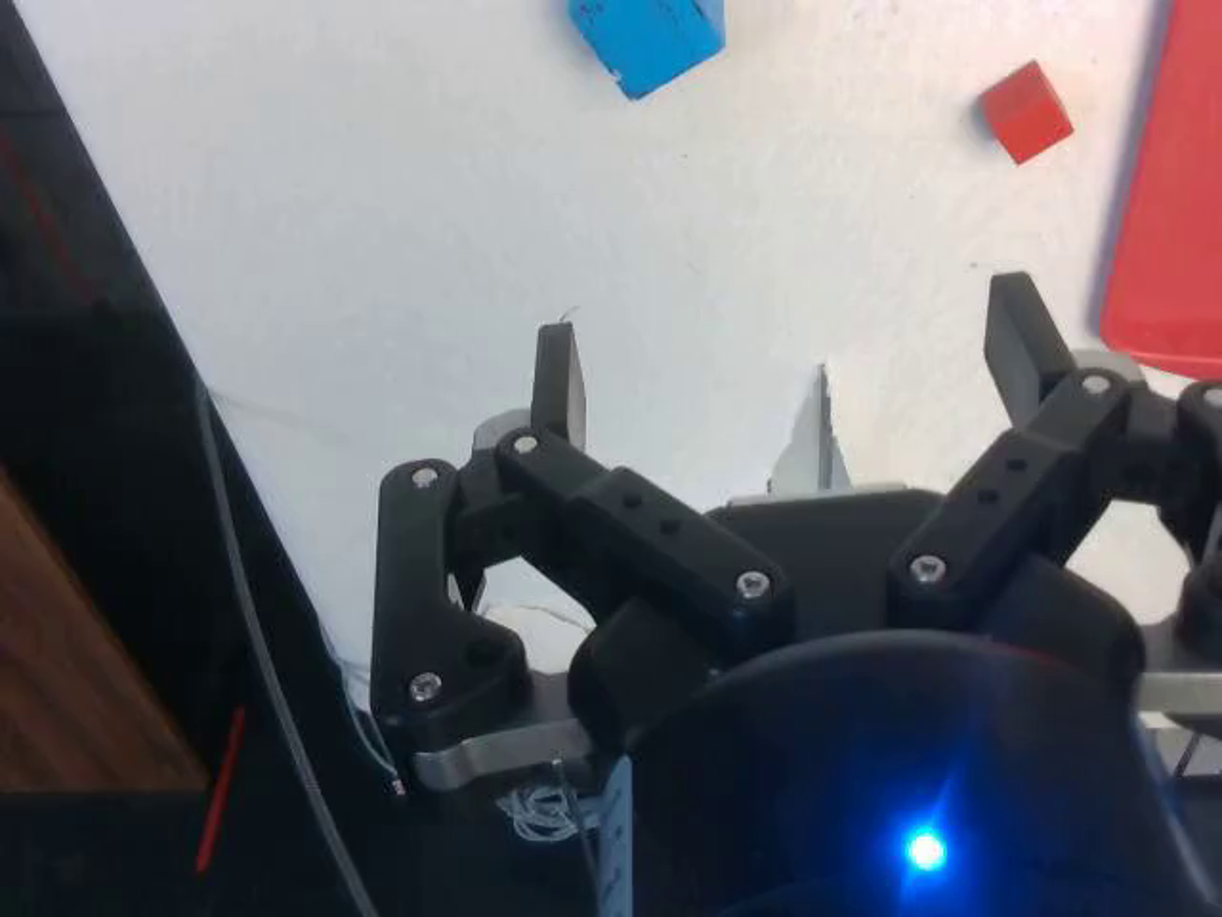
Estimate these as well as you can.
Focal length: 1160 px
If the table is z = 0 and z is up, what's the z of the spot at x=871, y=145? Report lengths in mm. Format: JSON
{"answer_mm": 0}
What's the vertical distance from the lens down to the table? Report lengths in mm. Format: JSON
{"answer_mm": 524}
